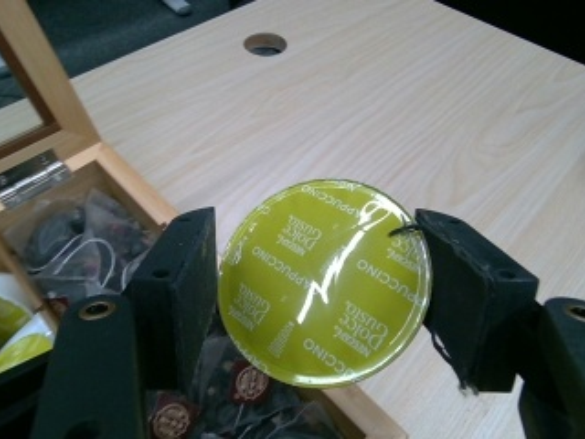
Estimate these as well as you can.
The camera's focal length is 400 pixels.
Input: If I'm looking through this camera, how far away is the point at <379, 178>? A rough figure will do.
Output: Approximately 34 centimeters.
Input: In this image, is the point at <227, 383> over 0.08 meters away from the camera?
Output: yes
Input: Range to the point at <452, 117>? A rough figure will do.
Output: Somewhere near 39 centimeters.
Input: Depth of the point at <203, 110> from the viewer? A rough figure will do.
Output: It's 38 centimeters away.
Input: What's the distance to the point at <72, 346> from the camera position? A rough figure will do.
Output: The depth is 6 centimeters.
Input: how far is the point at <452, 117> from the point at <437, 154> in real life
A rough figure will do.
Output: Somewhere around 6 centimeters.
